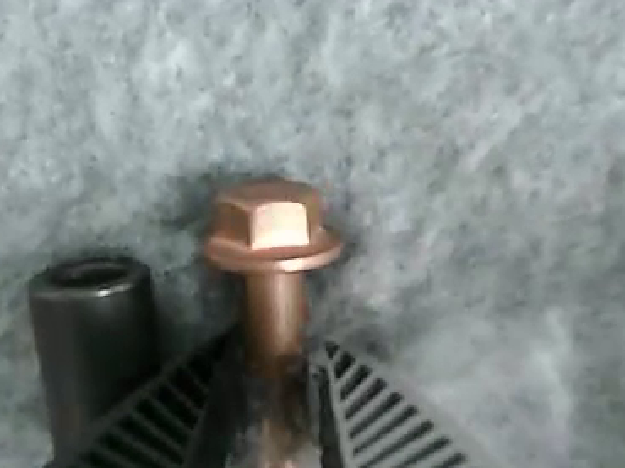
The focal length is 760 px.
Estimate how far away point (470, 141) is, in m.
0.108
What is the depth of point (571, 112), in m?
0.106
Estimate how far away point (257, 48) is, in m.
0.107
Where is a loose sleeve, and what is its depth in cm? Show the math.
Pixel: (95, 333)
Opposite edges: (37, 361), (160, 339)
Apparent size = √((160 - 37)² + (361 - 339)²) = 125 px
True size ≈ 1.7 cm
Depth = focal length · true size / apparent size = 760 · 1.7 / 125 = 10.3 cm
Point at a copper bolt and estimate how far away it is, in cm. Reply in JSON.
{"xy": [271, 239], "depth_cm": 9.7}
